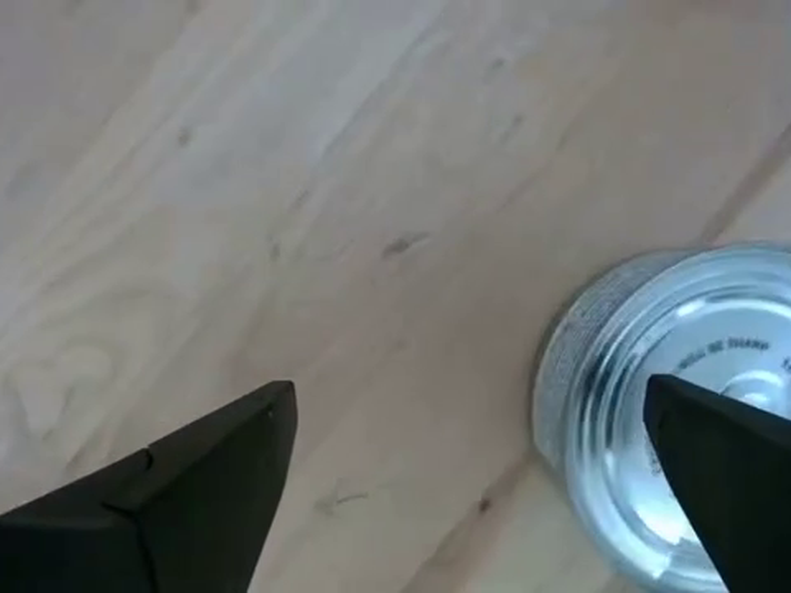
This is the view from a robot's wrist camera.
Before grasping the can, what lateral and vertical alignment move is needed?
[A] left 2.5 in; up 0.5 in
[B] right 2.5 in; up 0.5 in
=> [B] right 2.5 in; up 0.5 in
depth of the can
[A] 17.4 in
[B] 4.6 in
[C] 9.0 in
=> [B] 4.6 in
